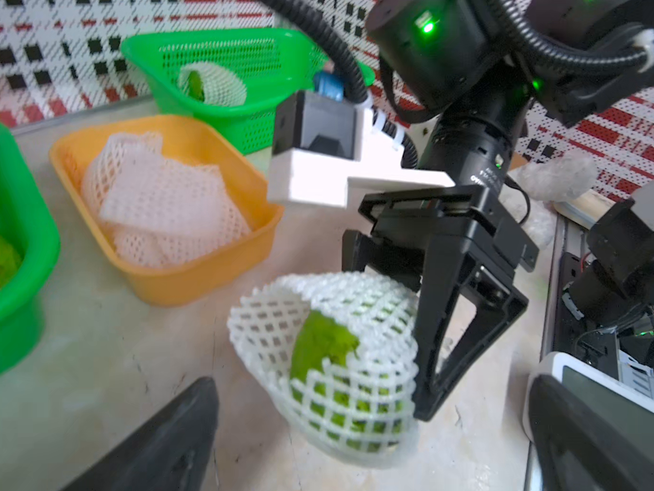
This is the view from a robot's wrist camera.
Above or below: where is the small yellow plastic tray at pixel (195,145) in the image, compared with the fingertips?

In the image, the small yellow plastic tray at pixel (195,145) is above the fingertips.

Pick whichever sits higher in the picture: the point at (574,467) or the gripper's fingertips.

In the picture, the gripper's fingertips appear higher than the point at (574,467).

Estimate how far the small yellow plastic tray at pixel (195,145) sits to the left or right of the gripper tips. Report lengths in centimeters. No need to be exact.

Best guess: 25 cm to the left.

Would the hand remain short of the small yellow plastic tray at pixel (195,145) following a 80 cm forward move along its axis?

No.

